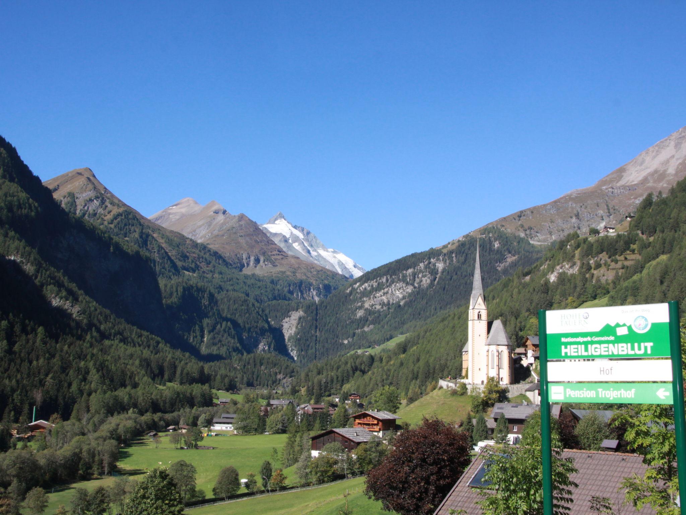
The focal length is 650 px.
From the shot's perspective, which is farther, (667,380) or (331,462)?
(331,462)

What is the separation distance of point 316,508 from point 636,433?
127 feet

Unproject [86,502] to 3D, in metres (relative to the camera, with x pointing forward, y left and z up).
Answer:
(71.12, 27.84, -26.64)

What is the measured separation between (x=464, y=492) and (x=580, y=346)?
18.6m

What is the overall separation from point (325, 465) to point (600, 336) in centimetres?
6429

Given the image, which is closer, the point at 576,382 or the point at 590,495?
the point at 576,382

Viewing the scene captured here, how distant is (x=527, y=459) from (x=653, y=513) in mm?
11992

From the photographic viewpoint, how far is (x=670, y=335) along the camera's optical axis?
15.1m

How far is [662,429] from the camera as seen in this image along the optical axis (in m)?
19.2

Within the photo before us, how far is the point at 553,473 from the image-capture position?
19.7 m

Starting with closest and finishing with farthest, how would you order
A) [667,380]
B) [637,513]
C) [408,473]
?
1. [667,380]
2. [637,513]
3. [408,473]

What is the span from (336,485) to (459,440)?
82.8 feet

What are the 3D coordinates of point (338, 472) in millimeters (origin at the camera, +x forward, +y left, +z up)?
(77875, 578, -25541)

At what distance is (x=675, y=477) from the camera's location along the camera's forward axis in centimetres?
1886

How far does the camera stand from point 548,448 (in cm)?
1684

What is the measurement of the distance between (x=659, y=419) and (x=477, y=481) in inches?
588

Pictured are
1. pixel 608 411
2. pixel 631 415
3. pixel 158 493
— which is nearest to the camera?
pixel 631 415

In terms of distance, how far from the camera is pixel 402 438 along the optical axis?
47969 mm

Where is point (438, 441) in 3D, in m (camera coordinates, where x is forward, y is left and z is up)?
(44.97, -6.57, -12.65)

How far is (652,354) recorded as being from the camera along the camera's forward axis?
50.0 ft

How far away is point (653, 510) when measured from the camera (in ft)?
87.8

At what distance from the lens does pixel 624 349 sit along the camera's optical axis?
1565 cm
